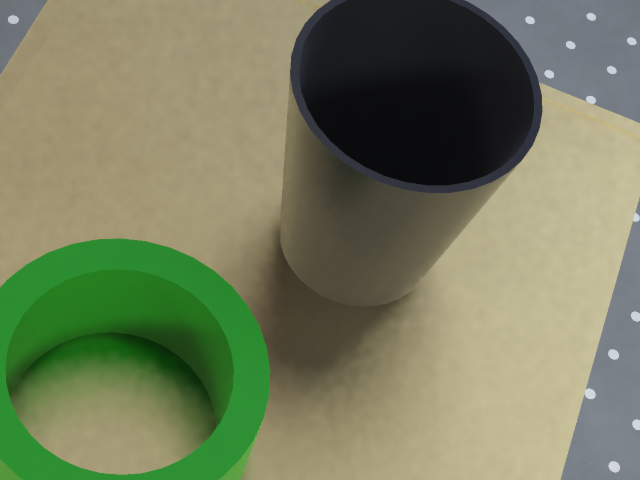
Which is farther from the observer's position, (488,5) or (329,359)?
(488,5)

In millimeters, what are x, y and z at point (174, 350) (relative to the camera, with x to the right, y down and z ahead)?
(-55, 41, 549)

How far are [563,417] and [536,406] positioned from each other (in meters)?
0.011

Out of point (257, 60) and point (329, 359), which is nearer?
point (329, 359)

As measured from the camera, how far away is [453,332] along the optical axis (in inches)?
22.74

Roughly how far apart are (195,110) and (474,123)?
0.409 ft

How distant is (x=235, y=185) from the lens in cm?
59.4

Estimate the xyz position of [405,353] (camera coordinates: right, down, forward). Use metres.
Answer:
(0.033, 0.044, 0.569)

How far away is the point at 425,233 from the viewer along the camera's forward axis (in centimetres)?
51.4

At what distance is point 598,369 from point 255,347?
79.5 centimetres

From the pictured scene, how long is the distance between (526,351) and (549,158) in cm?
9.6

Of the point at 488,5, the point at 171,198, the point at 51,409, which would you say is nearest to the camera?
the point at 51,409

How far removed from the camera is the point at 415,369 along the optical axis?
0.566m

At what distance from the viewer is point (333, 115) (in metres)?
0.568

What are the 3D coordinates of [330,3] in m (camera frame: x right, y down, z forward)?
(0.004, -0.083, 0.516)

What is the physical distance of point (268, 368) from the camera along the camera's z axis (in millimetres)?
500

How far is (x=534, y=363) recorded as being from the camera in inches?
22.73

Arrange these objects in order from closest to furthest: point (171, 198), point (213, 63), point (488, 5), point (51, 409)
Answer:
point (51, 409) → point (171, 198) → point (213, 63) → point (488, 5)

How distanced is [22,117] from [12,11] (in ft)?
2.534

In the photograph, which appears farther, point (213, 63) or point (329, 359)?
point (213, 63)

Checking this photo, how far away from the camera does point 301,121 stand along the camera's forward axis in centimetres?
49.1

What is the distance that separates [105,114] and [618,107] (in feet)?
2.930

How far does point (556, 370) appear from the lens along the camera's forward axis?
1.895 feet
